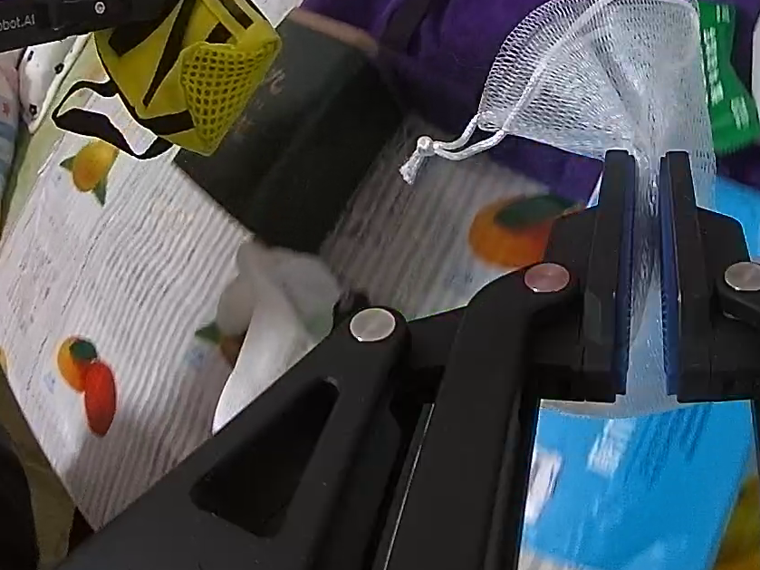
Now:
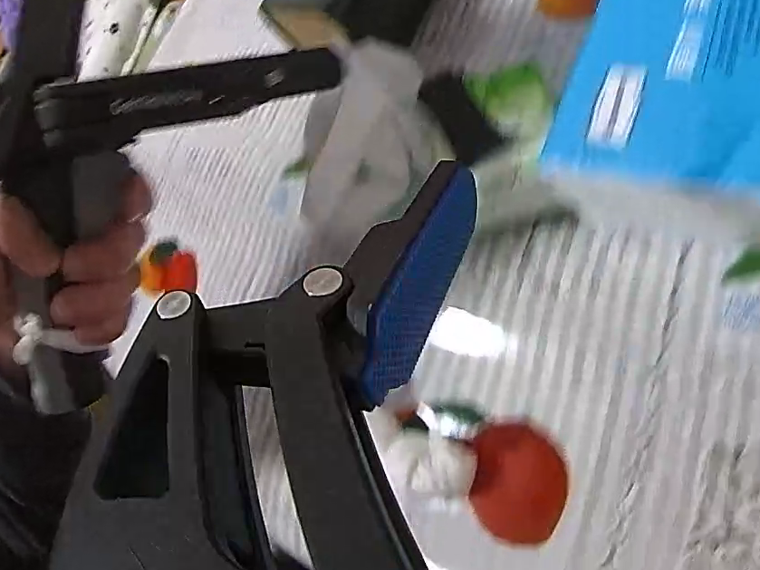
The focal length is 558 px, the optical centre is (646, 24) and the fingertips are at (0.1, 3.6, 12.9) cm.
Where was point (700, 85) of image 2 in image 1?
[621, 484]
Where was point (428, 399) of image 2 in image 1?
out of view
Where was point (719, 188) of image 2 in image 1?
out of view
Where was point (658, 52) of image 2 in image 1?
[582, 436]
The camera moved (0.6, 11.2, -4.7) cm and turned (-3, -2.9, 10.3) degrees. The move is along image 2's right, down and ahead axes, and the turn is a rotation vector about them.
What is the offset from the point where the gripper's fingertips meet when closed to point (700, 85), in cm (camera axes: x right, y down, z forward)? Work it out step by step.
Same point in image 1: (621, 484)
Lens distortion: too large to triangulate
Depth by eye ≈ 18.0 cm
Right of the camera = (x - centre x) * depth / focal length = (700 - 646) * 18.0 / 558 = 1.7 cm
Down from the camera = (y - centre y) * depth / focal length = (85 - 24) * 18.0 / 558 = 2.0 cm
From the fingertips = (right, down, depth) - fingertips = (1.7, 2.0, 18.0) - (0.1, 3.6, 12.9) = (1.6, -1.6, 5.1) cm
Would closing now pinch that exact spot? no
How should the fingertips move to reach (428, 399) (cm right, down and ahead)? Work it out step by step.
Same point in image 1: out of view, so can't triangulate
Depth by eye ≈ 17.4 cm
Right of the camera ≈ -8.8 cm
Down from the camera ≈ 15.1 cm
From the fingertips = (right, down, depth) - fingertips = (-8.8, 15.1, 17.4) - (0.1, 3.6, 12.9) = (-8.9, 11.5, 4.5) cm
Would closing now pinch that exact spot? no
